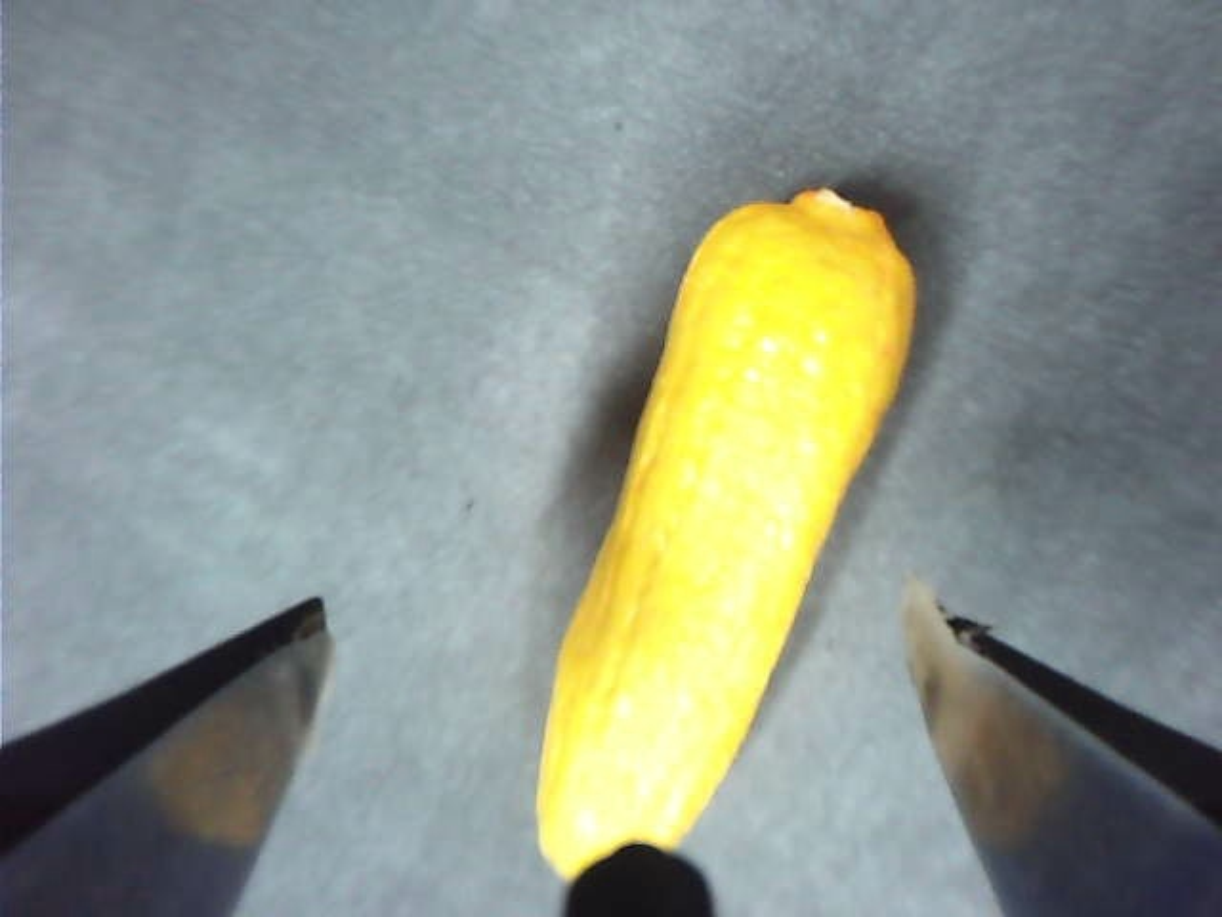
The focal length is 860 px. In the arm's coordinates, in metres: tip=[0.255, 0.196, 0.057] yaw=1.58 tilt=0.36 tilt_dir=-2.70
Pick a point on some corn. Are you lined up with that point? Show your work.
Corn: at (736, 514)
Where the gripper would land: (630, 614)
Offset right in the image ≈ 0.017 m
Offset up in the image ≈ 0.017 m
Image right, in the arm's axes = (cos(yaw), sin(yaw)) = (cos(1.58), sin(1.58)) = (-0.009, 1.000)
Image up, in the arm's axes = (-sin(yaw), cos(yaw)) = (-1.000, -0.009)
Move = offset right · image right + offset up · image up = 0.017 · (-0.009, 1.000) + 0.017 · (-1.000, -0.009) = (-0.017, 0.017) m
Goal = tip + move = (0.255, 0.196) + (-0.017, 0.017) = (0.238, 0.213) m
Distance to move = √((-0.017)² + 0.017²) = 0.024 m
Lined up (within 0.02 m)? 0.024 ≥ 0.02, so no
